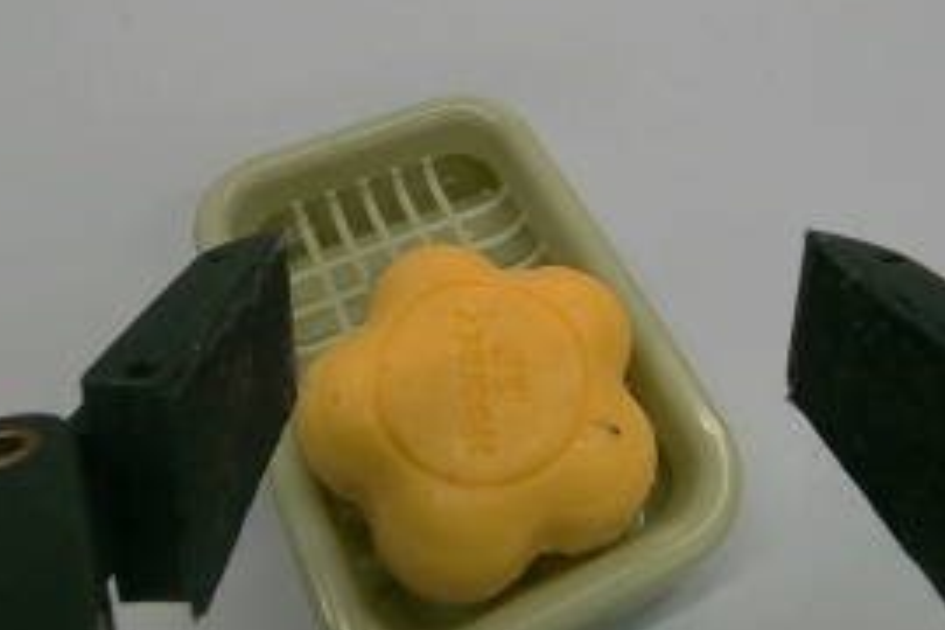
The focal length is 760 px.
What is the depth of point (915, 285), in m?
0.080
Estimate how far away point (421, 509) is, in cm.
12.6
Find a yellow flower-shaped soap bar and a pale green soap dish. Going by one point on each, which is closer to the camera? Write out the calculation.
Yellow flower-shaped soap bar: pixel (474, 428), depth: about 13.0 cm
Pale green soap dish: pixel (439, 176), depth: about 20.1 cm
Depths: 13.0 < 20.1
Closer to the camera: yellow flower-shaped soap bar
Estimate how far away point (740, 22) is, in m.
0.260
